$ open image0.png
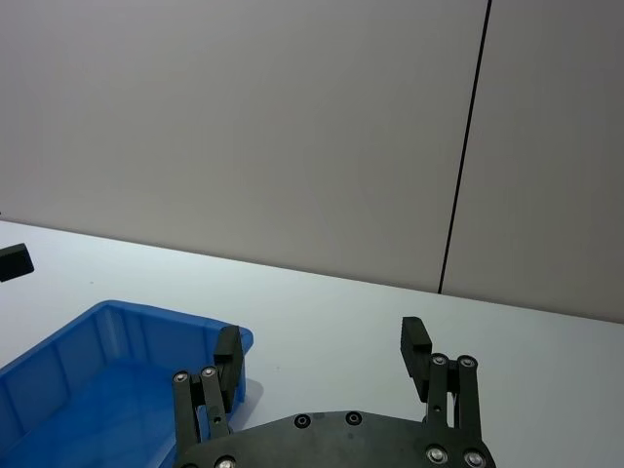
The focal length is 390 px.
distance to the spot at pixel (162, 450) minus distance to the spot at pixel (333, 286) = -13 in
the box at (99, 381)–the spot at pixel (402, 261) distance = 16 in
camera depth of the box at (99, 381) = 15 in
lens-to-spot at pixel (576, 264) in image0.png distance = 20 in
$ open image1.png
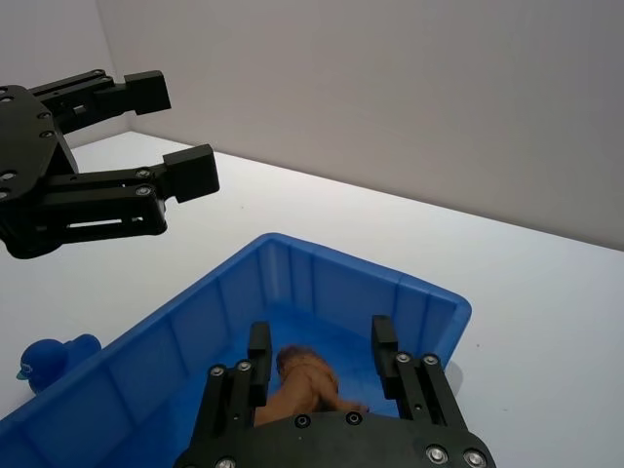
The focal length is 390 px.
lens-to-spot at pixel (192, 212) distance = 20 in
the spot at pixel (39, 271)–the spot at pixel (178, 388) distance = 10 in
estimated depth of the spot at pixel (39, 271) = 17 in
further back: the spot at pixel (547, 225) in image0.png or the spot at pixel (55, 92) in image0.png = the spot at pixel (55, 92) in image0.png
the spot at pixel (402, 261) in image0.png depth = 23 in
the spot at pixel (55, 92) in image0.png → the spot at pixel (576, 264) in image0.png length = 32 in
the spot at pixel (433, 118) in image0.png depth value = 19 in
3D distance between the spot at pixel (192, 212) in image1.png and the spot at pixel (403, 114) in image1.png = 12 in
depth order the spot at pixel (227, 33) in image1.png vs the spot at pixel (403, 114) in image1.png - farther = the spot at pixel (227, 33) in image1.png
